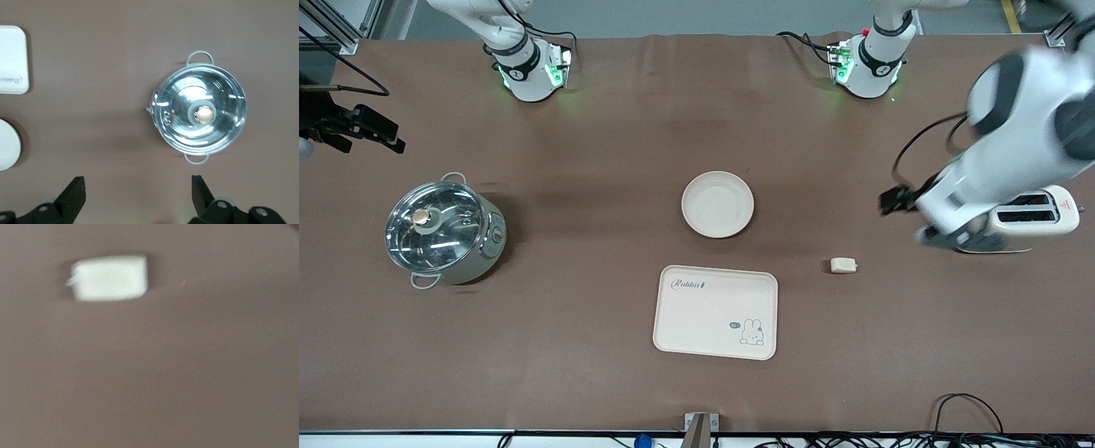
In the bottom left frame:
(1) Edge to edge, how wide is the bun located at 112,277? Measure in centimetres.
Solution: 4.0 centimetres
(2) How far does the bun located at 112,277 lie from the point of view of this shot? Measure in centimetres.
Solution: Estimated at 42.0 centimetres.
